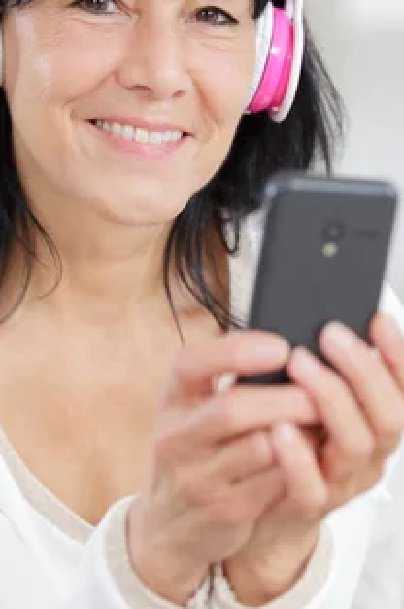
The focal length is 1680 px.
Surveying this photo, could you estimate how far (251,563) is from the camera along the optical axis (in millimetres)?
999

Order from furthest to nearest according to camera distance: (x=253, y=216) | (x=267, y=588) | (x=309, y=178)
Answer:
1. (x=253, y=216)
2. (x=267, y=588)
3. (x=309, y=178)

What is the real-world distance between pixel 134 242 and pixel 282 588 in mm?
395

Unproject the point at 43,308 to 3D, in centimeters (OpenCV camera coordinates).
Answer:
(-13, 0, 135)

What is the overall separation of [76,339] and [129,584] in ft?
1.34

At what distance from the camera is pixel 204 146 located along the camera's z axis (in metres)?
1.25

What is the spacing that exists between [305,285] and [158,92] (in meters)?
0.36

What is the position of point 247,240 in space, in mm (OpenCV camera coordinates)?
(39, -54, 1434)

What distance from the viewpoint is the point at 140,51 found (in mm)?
1201

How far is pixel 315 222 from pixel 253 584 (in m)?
0.26

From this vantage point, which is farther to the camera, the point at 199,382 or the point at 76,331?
the point at 76,331

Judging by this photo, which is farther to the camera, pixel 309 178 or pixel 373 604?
pixel 373 604

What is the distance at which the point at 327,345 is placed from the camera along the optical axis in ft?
2.87

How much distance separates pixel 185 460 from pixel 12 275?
0.49 metres

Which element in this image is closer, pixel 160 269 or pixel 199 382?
pixel 199 382

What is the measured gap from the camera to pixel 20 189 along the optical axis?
1360 mm

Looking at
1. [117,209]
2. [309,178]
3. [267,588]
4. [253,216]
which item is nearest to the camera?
[309,178]

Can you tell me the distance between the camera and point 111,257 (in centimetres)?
134

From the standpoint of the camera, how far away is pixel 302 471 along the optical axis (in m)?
0.88

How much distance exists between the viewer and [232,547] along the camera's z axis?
948mm

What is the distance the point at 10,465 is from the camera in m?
1.25

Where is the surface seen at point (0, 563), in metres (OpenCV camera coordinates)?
(-0.14, 0.18, 1.14)

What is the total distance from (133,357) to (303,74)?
28cm
